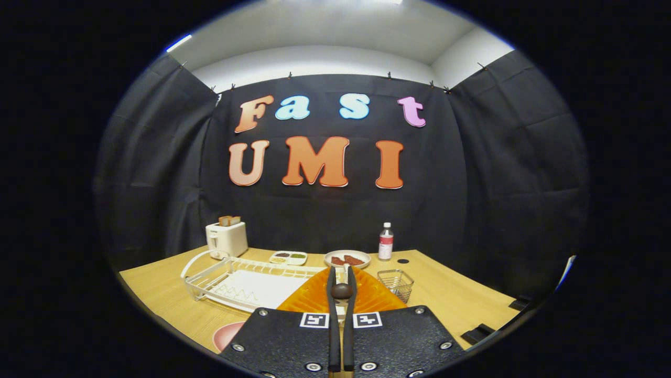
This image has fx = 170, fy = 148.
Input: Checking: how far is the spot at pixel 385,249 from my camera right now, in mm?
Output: From the lens, the spot at pixel 385,249 is about 690 millimeters away.
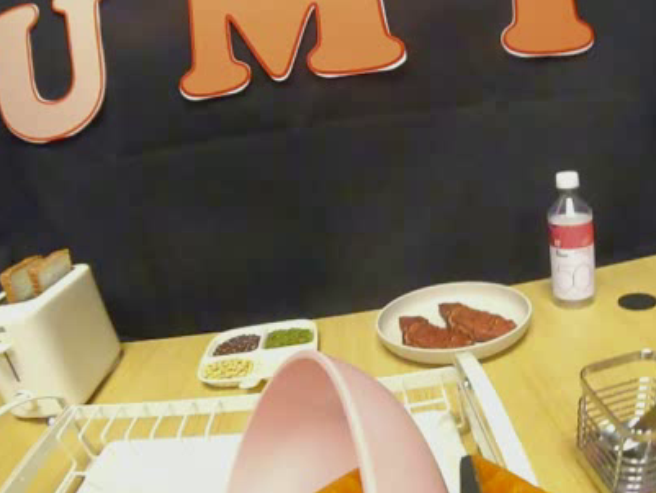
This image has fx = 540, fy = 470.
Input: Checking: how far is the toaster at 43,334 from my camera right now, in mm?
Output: From the lens, the toaster at 43,334 is about 551 millimeters away.
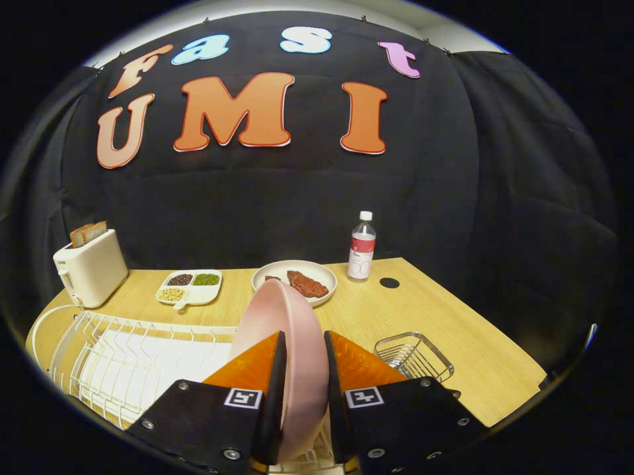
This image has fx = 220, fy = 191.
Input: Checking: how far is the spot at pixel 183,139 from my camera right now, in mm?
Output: From the lens, the spot at pixel 183,139 is about 492 millimeters away.
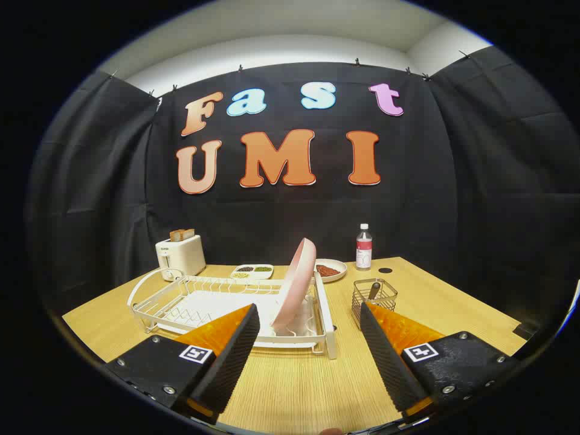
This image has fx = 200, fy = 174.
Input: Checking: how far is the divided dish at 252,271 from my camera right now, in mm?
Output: From the lens, the divided dish at 252,271 is about 716 millimeters away.
